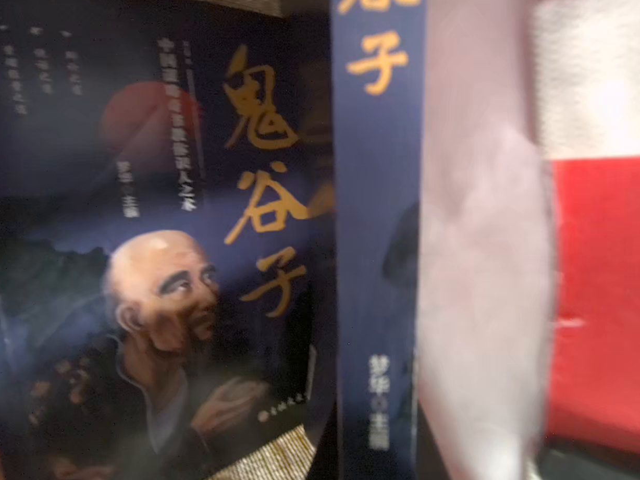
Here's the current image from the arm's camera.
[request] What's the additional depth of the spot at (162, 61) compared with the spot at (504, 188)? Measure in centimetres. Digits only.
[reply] 3.9
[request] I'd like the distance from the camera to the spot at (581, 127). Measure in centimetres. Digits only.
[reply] 7.6
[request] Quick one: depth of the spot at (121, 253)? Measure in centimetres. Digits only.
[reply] 13.6
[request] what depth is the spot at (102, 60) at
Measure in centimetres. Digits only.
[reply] 12.5
